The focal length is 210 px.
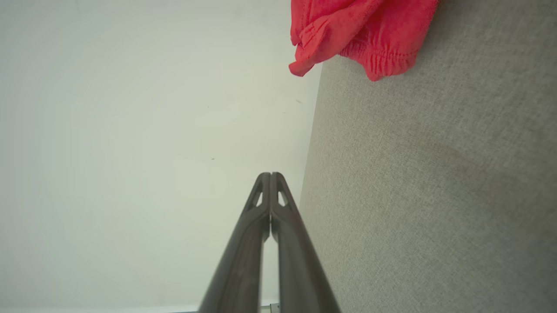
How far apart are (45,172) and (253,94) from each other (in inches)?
23.59

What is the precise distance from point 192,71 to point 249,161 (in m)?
0.268

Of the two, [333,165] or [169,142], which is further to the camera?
[169,142]

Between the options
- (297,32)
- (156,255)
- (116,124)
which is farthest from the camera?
(156,255)

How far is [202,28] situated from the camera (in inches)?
17.64

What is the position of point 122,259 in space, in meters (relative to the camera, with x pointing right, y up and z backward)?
(-0.536, -0.360, -0.722)

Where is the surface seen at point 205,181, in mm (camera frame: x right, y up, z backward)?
(-208, -73, -617)

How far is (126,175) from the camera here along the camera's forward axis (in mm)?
579

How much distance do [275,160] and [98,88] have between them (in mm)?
457

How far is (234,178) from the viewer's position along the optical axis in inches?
24.63

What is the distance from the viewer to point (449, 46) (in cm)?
12.4

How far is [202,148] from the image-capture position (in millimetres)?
569

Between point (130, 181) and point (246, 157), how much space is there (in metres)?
0.331

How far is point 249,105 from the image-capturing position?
1.748 feet

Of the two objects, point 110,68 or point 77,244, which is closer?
point 110,68

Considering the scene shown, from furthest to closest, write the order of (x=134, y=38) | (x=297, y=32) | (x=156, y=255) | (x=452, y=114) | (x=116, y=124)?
(x=156, y=255) > (x=116, y=124) > (x=134, y=38) > (x=297, y=32) > (x=452, y=114)

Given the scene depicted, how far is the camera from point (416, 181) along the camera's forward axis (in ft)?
0.492

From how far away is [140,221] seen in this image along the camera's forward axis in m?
0.658

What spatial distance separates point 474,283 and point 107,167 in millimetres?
721

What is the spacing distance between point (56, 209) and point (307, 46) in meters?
0.841

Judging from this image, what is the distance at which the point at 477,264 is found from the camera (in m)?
0.111

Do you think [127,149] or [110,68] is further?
[127,149]

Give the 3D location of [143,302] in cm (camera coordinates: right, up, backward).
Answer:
(-54.3, -59.9, -84.4)
